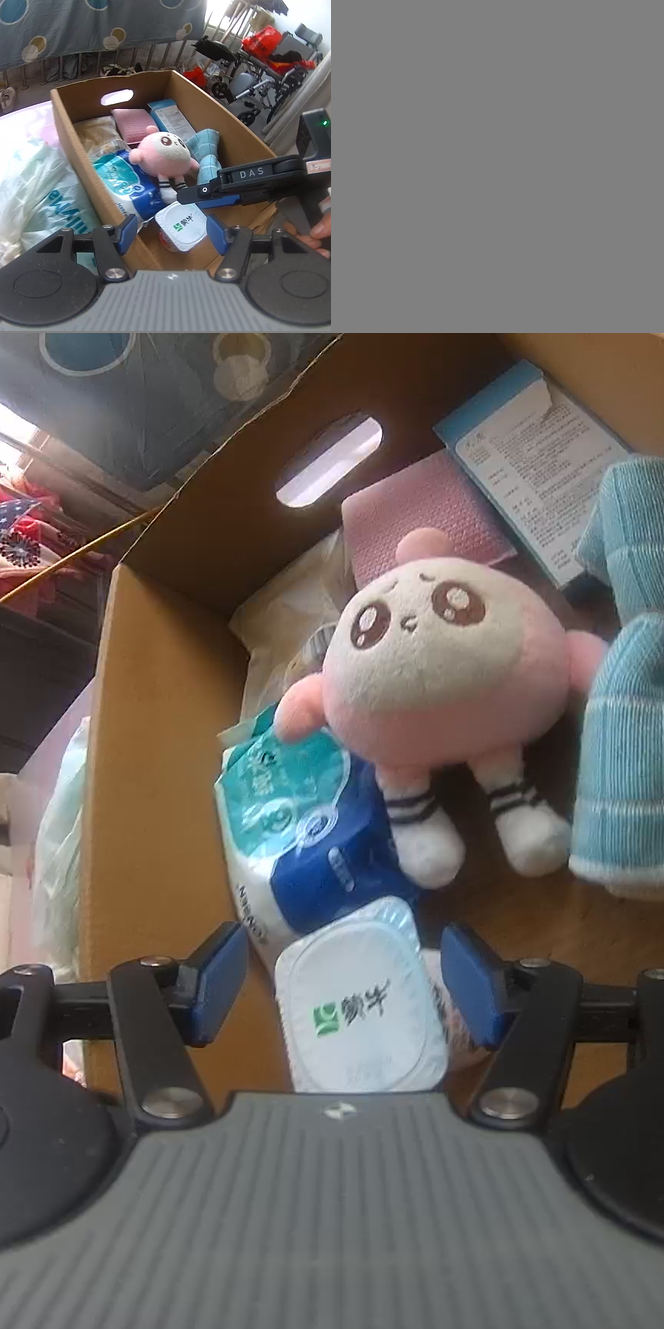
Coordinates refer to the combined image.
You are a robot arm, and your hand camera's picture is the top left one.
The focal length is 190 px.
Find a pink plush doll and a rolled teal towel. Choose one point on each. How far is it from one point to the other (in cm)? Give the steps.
Pink plush doll: pixel (165, 152), depth ≈ 29.1 cm
Rolled teal towel: pixel (206, 147), depth ≈ 35.6 cm
Difference in the image plane ≈ 7.7 cm
Depth difference = 35.6 - 29.1 = 6.5 cm
Straight-line distance = √(difference in the image plane² + depth difference²) = √(7.7² + 6.5²) = 10.1 cm
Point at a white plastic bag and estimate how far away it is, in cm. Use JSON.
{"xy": [35, 194], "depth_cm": 17.1}
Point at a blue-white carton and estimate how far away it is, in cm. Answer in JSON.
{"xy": [172, 120], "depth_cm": 40.9}
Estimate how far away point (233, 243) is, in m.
0.08
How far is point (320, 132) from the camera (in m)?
0.14
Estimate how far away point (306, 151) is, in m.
0.16
